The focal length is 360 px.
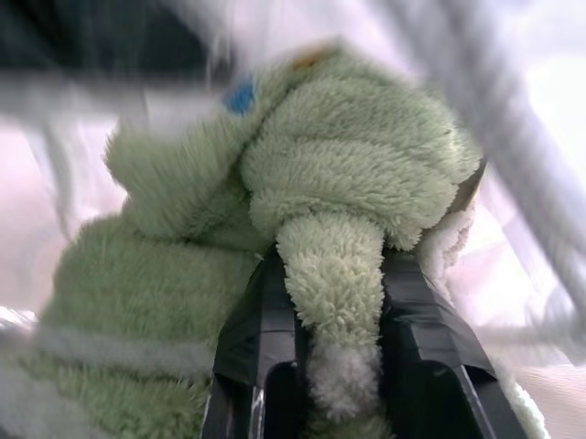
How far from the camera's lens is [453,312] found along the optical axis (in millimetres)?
61

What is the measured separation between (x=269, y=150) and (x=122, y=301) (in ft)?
0.148

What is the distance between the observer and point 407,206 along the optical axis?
2.73 inches

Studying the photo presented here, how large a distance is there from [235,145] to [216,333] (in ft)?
0.132

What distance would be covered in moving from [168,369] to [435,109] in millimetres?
76

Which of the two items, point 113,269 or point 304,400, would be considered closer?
point 304,400

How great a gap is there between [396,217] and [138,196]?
5.7 cm

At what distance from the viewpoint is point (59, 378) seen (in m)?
0.070

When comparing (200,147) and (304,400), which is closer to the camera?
(304,400)

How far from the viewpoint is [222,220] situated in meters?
0.087

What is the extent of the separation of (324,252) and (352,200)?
0.039ft

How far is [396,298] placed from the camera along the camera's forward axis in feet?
0.198

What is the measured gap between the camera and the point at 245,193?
0.282ft

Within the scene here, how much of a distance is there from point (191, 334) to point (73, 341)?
0.024 meters

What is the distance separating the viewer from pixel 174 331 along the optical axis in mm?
75

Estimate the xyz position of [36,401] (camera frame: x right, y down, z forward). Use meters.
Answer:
(-0.048, 0.035, 0.068)

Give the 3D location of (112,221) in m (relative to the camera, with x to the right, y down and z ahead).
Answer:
(-0.045, 0.000, 0.092)

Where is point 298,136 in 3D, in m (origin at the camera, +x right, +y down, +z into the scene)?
(0.002, -0.018, 0.076)

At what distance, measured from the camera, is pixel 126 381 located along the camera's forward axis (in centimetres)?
6.9

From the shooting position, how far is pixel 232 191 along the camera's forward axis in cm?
8.4

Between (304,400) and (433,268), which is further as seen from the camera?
(433,268)
